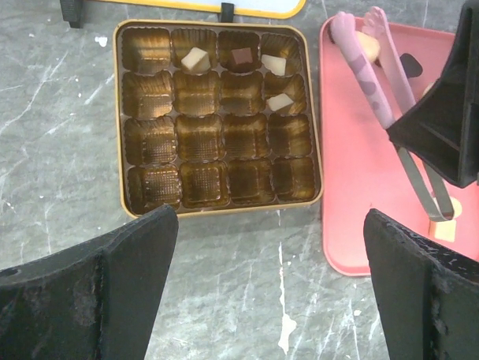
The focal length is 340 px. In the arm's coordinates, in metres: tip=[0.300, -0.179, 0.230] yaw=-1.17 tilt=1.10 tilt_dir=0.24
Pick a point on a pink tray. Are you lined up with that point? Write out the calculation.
Pink tray: at (365, 180)
Going straight down, the gripper lands at: (213, 226)
Error right in the picture ≈ 0.173 m
Error up in the picture ≈ 0.058 m
Picture right, in the arm's axes = (cos(yaw), sin(yaw)) = (cos(-1.17), sin(-1.17)) = (0.390, -0.921)
Picture up, in the arm's axes = (-sin(yaw), cos(yaw)) = (0.921, 0.390)
Move = error right · picture right + error up · picture up = 0.173 · (0.390, -0.921) + 0.058 · (0.921, 0.390) = (0.121, -0.137) m
Target = tip + move = (0.300, -0.179) + (0.121, -0.137) = (0.421, -0.316) m
Distance to move = √(0.121² + (-0.137)²) = 0.183 m
Lined up (within 0.02 m)? 0.183 ≥ 0.02, so no
